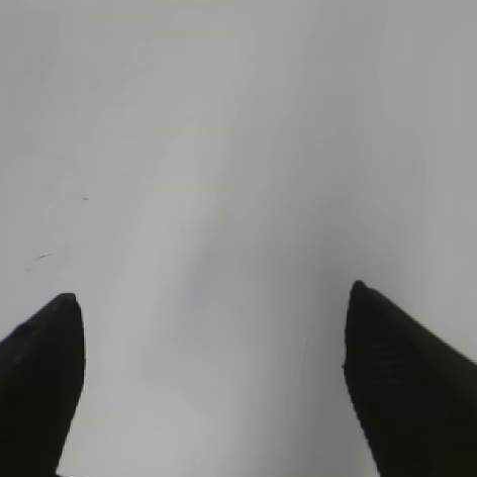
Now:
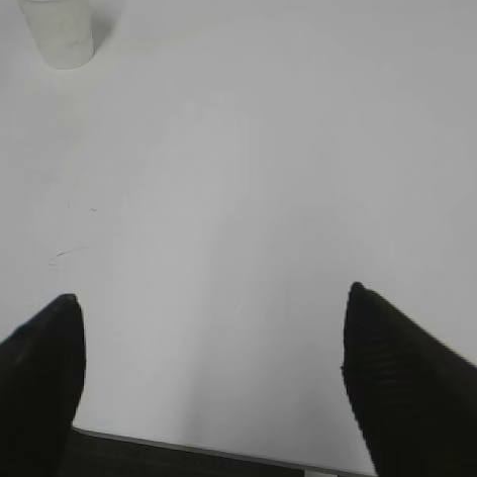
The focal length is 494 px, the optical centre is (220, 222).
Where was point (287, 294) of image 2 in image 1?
[304, 341]
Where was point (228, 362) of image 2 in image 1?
[227, 421]
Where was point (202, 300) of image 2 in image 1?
[205, 339]
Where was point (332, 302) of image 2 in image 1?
hidden
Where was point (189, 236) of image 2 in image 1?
[198, 251]
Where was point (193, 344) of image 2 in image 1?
[189, 393]
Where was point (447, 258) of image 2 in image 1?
out of view
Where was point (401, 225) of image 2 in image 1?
[456, 262]
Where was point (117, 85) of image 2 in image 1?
[126, 14]
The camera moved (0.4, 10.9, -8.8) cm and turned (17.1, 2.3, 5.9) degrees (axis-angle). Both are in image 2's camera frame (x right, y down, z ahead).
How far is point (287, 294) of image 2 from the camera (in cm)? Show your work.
Match in image 1: (304, 341)
Lens distortion: small
Without the rotation = (304, 341) rotated by (-17.1, -2.3, -5.9) degrees = (314, 503)
Shift in y = 503 - 294 = 209 px
Pixels from centre = 503 - 222 = 281 px
Depth = (focal length × move down - pixels from centre × move ahead) / shift = (494 × 10.9 - 281 × (-8.8)) / 209 = (5384.6 - (-2472.8)) / 209 = 7857.4 / 209 = 37.6 cm
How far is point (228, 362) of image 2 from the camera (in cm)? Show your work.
Match in image 1: (227, 421)
Lens distortion: small
Without the rotation = (227, 421) rotated by (-17.1, -2.3, -5.9) degrees = (239, 621)
Shift in y = 621 - 362 = 259 px
Pixels from centre = 621 - 222 = 399 px
Depth = (focal length × move down - pixels from centre × move ahead) / shift = (494 × 10.9 - 399 × (-8.8)) / 259 = (5384.6 - (-3511.2)) / 259 = 8895.8 / 259 = 34.3 cm
